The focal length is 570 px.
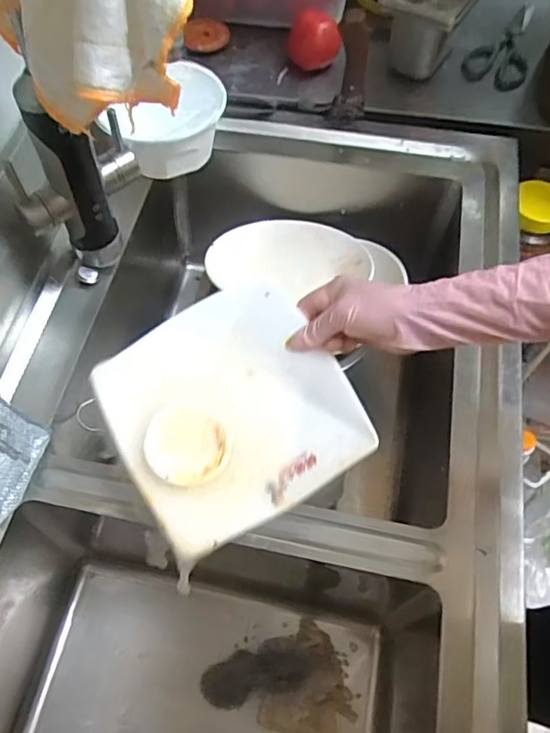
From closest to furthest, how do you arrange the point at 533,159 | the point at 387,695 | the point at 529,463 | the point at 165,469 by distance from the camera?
the point at 165,469, the point at 387,695, the point at 533,159, the point at 529,463

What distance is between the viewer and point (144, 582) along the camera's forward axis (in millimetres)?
742

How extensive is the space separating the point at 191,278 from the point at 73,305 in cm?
35.3

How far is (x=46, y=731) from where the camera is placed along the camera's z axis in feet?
2.036

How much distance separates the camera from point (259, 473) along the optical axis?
489 mm

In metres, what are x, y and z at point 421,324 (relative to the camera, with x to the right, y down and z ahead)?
(0.112, -0.032, 0.457)

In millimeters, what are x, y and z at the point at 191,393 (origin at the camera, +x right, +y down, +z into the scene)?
(-77, 25, 518)

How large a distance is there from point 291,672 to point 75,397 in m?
0.407

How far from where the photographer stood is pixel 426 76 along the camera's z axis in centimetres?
85.1

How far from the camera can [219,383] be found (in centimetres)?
52.3

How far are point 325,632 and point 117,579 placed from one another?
0.280 m

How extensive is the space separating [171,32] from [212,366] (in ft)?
0.846

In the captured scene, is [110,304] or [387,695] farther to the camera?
[110,304]

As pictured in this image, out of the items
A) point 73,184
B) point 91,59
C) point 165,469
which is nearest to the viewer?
point 91,59

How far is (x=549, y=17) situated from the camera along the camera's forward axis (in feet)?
3.154

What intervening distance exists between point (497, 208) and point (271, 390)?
50.7 centimetres

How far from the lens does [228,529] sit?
0.468m

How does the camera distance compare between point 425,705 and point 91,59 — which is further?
point 425,705

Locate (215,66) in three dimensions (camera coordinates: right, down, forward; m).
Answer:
(-0.093, -0.462, 0.924)

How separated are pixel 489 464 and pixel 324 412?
0.289 metres

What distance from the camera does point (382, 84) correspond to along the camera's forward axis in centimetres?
84.9

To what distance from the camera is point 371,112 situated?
841 millimetres

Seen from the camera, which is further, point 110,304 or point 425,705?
point 110,304
